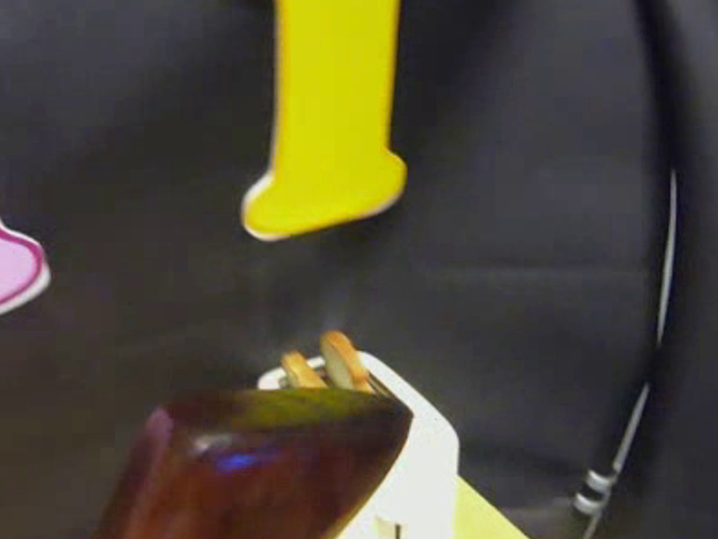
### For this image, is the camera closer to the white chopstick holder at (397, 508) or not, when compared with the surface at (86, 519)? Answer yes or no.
yes

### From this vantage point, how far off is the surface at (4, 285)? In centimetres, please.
34.0 centimetres

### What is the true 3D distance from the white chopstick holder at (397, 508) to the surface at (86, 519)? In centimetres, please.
31.4 centimetres

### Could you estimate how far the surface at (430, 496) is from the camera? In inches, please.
16.6 inches

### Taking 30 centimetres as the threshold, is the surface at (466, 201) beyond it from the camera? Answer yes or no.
yes

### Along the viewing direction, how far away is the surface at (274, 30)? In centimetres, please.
39.0 centimetres

